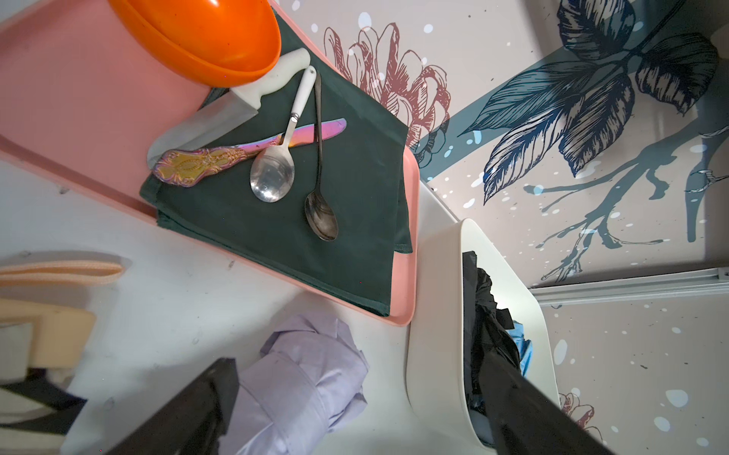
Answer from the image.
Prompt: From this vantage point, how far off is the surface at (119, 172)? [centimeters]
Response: That's 15.9cm.

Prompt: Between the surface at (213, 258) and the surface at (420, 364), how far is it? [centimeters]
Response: My estimate is 23.3cm.

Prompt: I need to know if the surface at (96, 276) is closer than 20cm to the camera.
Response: Yes

